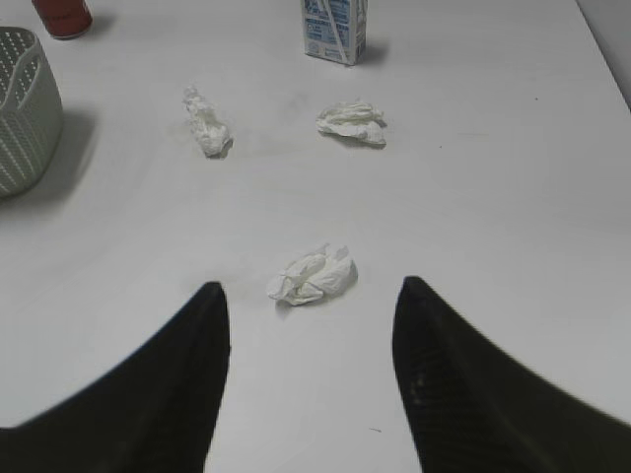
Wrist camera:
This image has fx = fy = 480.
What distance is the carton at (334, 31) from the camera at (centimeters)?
52.5cm
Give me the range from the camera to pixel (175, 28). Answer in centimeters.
62.2cm
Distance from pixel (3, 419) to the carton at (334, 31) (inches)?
17.9in
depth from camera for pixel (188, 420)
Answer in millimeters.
86mm
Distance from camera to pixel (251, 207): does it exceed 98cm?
no
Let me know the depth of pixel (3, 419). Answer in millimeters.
332mm
